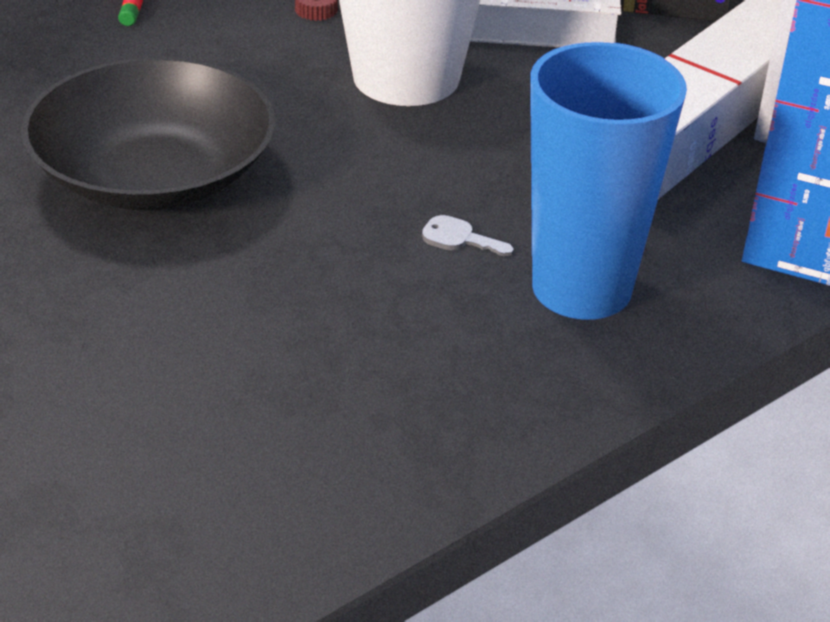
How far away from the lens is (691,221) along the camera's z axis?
794mm

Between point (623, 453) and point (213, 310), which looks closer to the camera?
point (623, 453)

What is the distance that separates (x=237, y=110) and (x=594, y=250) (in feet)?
0.736

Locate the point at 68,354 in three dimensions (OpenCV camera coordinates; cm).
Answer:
(-15.3, 1.9, 70.1)

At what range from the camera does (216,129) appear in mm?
827

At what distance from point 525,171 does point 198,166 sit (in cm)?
16.8

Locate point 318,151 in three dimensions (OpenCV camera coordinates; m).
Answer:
(-0.050, -0.083, 0.831)

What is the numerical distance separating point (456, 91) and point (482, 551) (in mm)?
328

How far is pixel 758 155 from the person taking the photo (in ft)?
2.762

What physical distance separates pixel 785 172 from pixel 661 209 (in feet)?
0.280

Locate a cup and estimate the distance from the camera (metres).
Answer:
[597,170], 0.670 metres

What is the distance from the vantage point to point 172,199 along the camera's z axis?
2.472 ft

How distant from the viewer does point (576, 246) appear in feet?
2.303

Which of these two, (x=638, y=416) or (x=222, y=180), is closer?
(x=638, y=416)

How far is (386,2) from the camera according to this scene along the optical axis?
2.682 ft

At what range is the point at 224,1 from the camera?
3.121 feet

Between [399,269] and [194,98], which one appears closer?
[399,269]

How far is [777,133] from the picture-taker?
2.362ft
